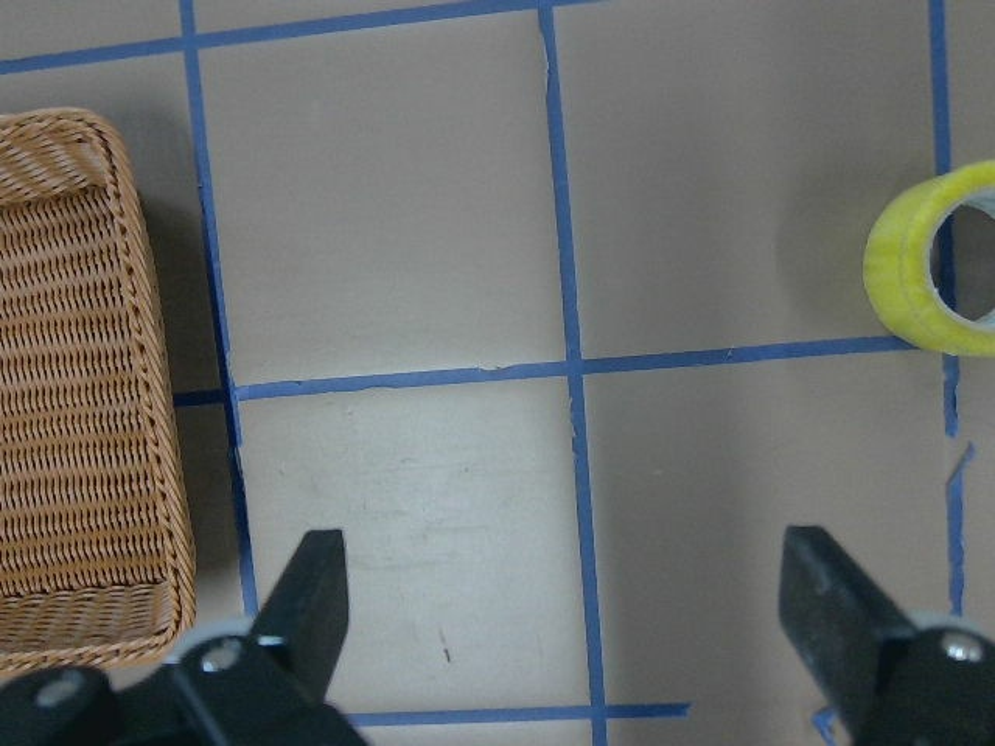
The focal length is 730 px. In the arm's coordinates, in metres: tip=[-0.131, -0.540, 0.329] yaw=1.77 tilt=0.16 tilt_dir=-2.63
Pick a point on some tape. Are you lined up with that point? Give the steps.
Tape: pixel (904, 294)
Spot straight below the gripper: (565, 402)
Gap right in the picture ≈ 0.195 m
Gap up in the picture ≈ 0.066 m
Picture right, in the arm's axes = (cos(yaw), sin(yaw)) = (cos(1.77), sin(1.77)) = (-0.198, 0.980)
Picture up, in the arm's axes = (-sin(yaw), cos(yaw)) = (-0.980, -0.198)
Move = gap right × picture right + gap up × picture up = 0.195 × (-0.198, 0.980) + 0.066 × (-0.980, -0.198) = (-0.103, 0.178) m
New position = tip + move = (-0.131, -0.540) + (-0.103, 0.178) = (-0.234, -0.362) m
Length of the move = √((-0.103)² + 0.178²) = 0.206 m
Lined up (within 0.02 m)? 0.206 ≥ 0.02, so no
